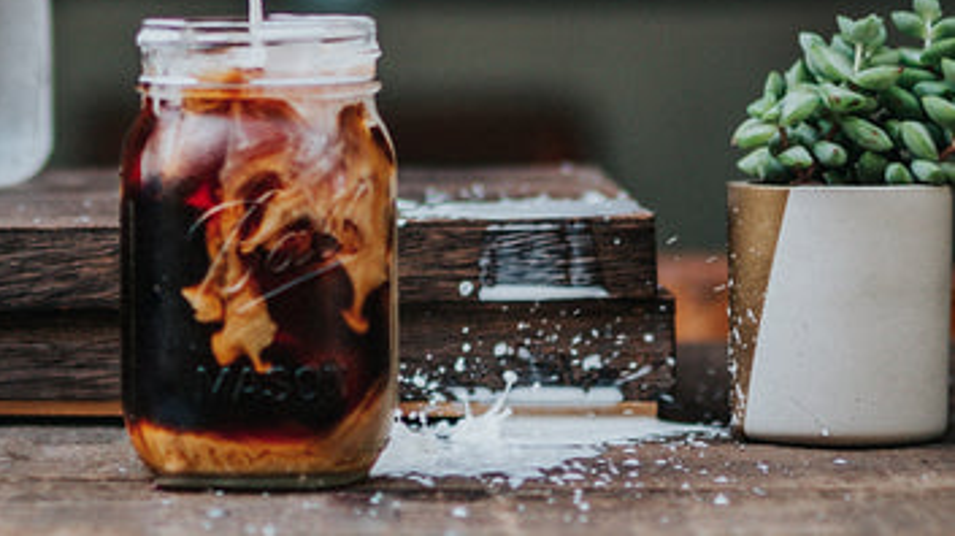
In this photo, of the glass jar near [258, 255] and the reclaimed wood plank near [93, 355], the one closer to the camera is the glass jar.
In this image, the depth of the white ceramic pot is roughly 32 inches.
From where the picture was taken, the wooden box near [60, 296] is about 33 inches away.
The actual distance between the dark wood block near [85, 247] and the white ceramic pot near [840, 312] is close to 9 inches.
